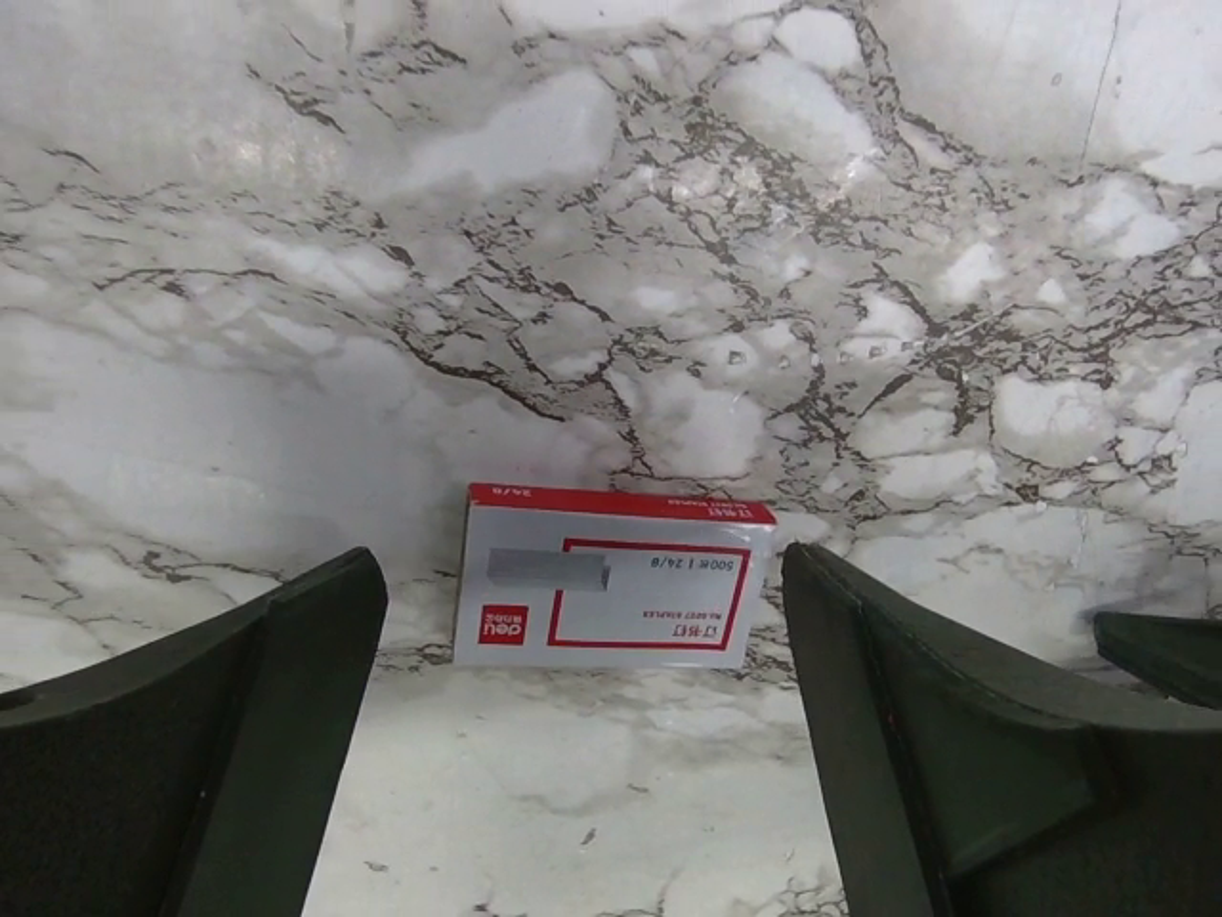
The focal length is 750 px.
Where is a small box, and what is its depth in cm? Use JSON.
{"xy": [579, 577], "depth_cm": 16.6}
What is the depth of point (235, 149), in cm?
12.9
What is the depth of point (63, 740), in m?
0.06
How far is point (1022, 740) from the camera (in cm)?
6.4
